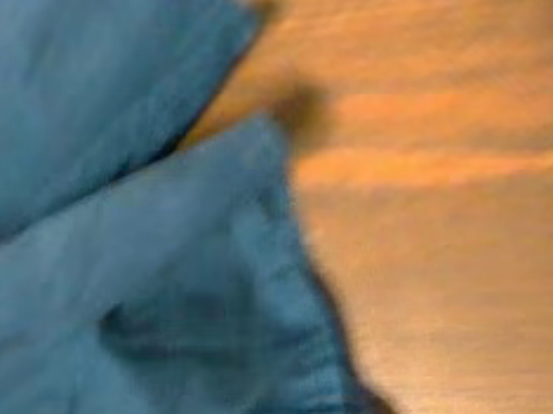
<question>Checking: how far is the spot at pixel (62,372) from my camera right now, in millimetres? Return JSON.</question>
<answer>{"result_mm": 358}</answer>
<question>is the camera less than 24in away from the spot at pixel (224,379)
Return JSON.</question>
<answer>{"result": true}</answer>
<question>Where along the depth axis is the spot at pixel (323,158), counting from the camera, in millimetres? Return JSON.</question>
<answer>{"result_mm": 343}</answer>
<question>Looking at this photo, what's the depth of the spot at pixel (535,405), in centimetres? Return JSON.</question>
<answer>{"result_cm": 30.2}</answer>
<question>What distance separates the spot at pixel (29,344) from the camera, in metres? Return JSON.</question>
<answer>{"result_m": 0.357}</answer>
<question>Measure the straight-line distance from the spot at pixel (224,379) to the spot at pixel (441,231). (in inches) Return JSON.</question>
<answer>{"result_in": 4.6}</answer>
